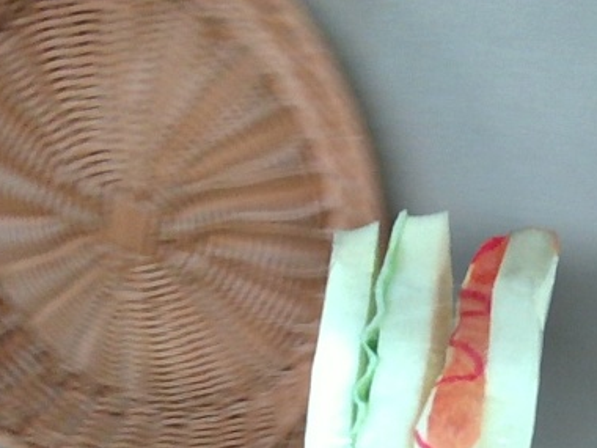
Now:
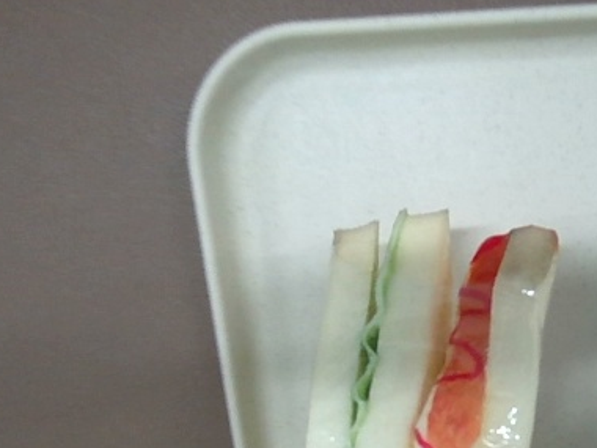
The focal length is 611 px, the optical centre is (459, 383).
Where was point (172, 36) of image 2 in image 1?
out of view
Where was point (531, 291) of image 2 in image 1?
moved
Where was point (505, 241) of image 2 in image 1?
moved
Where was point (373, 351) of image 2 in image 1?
moved
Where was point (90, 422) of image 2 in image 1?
out of view
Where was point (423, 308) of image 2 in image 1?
moved
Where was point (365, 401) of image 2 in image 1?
moved
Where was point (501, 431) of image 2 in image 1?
moved
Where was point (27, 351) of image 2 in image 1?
out of view
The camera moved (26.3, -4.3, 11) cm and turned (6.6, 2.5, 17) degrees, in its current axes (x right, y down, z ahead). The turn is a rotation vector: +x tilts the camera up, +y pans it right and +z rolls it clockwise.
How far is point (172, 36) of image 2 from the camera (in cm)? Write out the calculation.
In image 1: out of view, so can't triangulate
Depth ~ 17.3 cm
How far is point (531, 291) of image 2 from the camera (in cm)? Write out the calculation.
In image 1: it moved, so can't triangulate
Depth ~ 13.2 cm
